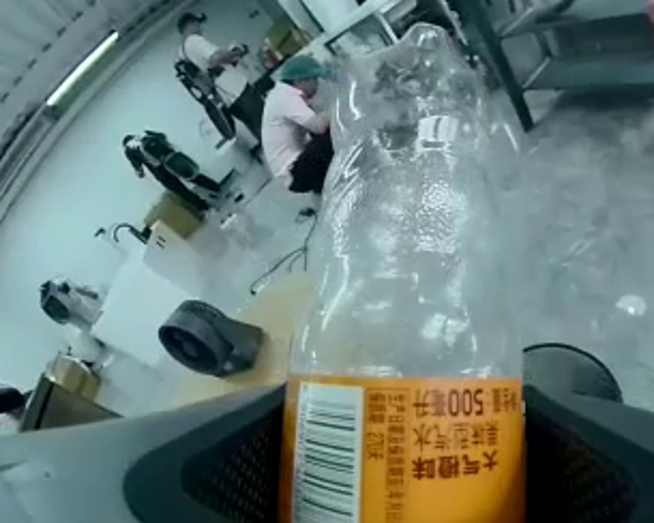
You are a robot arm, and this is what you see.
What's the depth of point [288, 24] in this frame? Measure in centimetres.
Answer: 287
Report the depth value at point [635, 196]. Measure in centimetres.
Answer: 65
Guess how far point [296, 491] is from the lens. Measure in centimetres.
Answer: 7
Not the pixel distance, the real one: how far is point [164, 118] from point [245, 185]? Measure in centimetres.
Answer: 192
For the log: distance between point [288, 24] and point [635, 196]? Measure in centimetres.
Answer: 340
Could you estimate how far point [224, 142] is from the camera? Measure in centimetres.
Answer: 490
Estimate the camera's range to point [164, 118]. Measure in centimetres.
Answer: 463
